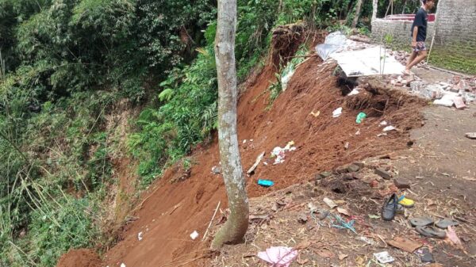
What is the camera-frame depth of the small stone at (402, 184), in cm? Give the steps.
Opposite edges: (394, 183), (410, 183)
Actual size across the view ~ 15.3 cm
Apparent size = 410 - 394 = 16 px
Focal length ~ 350 px
Distance = focal length * actual size / apparent size = 350 * 15.3 / 16 = 334.7 cm
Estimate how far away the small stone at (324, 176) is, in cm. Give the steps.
Opposite edges: (314, 177), (332, 172)
Actual size across the view ~ 20.0 cm
Apparent size = sqrt((332 - 314)**2 + (177 - 172)**2) = 19 px
Distance = focal length * actual size / apparent size = 350 * 20.0 / 19 = 368.4 cm
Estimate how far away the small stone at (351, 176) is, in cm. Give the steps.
Opposite edges: (342, 177), (357, 175)
Actual size across the view ~ 15.7 cm
Apparent size = sqrt((357 - 342)**2 + (177 - 175)**2) = 15 px
Distance = focal length * actual size / apparent size = 350 * 15.7 / 15 = 366.3 cm
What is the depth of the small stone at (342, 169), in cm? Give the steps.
Opposite edges: (334, 170), (347, 168)
Actual size across the view ~ 14.7 cm
Apparent size = sqrt((347 - 334)**2 + (170 - 168)**2) = 13 px
Distance = focal length * actual size / apparent size = 350 * 14.7 / 13 = 395.8 cm
